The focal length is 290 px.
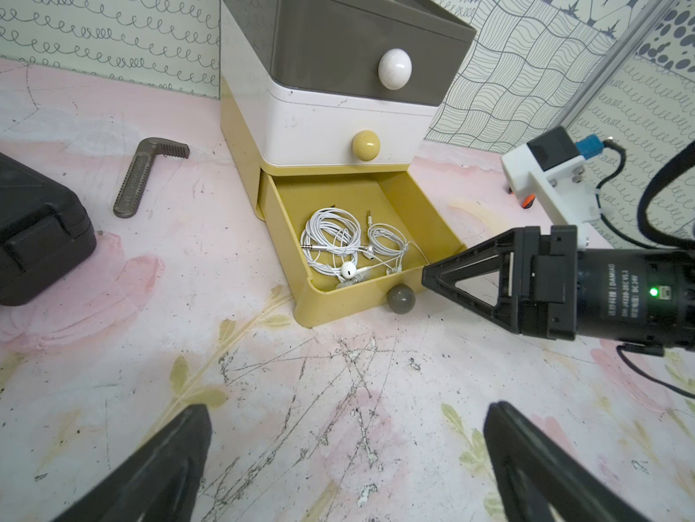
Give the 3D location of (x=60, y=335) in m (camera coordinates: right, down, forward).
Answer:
(-0.208, 0.050, 0.213)

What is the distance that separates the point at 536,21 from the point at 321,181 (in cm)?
53.3

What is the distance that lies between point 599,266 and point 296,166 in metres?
0.26

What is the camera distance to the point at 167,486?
0.256ft

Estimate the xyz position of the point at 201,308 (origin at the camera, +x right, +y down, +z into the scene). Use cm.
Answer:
(-12.8, 3.9, 25.7)

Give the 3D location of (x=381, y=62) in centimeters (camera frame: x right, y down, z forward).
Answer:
(2.9, -16.0, 24.8)

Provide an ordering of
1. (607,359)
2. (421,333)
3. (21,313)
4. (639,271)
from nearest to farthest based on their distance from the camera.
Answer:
(639,271) → (21,313) → (421,333) → (607,359)

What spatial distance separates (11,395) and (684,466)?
0.60 meters

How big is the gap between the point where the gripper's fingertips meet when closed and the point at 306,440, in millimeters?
151

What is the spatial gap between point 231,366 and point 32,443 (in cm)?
11.5

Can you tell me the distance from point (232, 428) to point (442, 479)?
0.549 ft

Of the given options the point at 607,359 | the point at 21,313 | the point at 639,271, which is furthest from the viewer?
the point at 607,359

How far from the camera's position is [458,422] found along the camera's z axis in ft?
0.88

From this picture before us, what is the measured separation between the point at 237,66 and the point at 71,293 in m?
0.25

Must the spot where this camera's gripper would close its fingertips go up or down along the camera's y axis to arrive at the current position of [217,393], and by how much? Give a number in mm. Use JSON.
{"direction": "down", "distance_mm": 45}

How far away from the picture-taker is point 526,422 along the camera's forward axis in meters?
0.08

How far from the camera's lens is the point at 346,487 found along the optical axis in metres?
0.21

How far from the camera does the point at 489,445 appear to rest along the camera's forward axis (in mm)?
99

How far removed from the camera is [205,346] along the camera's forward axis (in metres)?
0.24

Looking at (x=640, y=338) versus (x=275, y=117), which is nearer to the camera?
(x=640, y=338)

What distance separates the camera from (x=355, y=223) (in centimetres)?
36.8

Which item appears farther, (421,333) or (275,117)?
(421,333)

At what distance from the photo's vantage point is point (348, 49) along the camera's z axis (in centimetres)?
23.2

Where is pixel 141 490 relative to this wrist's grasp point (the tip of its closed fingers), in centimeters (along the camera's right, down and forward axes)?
(-4.6, -0.1, -3.0)

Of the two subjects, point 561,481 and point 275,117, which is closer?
point 561,481

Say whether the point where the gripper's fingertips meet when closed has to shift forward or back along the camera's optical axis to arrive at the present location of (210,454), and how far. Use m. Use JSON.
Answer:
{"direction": "forward", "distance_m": 0.103}

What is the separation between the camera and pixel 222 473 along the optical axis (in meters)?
0.20
